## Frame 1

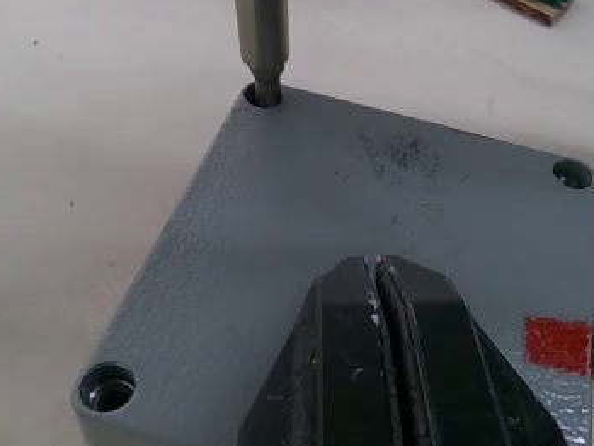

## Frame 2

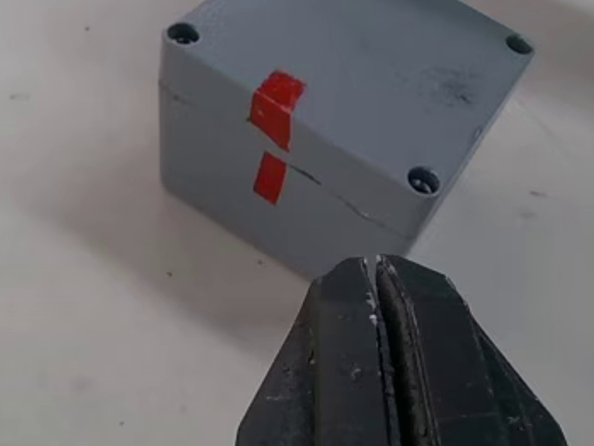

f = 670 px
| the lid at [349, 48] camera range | 17 centimetres |
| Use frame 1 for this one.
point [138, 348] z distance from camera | 10 centimetres |
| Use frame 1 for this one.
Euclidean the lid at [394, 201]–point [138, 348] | 5 centimetres |
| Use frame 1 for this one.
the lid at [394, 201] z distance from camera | 12 centimetres |
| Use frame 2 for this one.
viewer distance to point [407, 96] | 16 centimetres |
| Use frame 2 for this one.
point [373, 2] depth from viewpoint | 18 centimetres |
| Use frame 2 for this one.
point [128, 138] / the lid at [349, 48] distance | 8 centimetres |
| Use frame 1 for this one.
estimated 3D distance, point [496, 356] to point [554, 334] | 4 centimetres |
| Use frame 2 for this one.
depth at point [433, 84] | 17 centimetres |
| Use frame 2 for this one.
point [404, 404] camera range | 7 centimetres |
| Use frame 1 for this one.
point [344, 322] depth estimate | 8 centimetres |
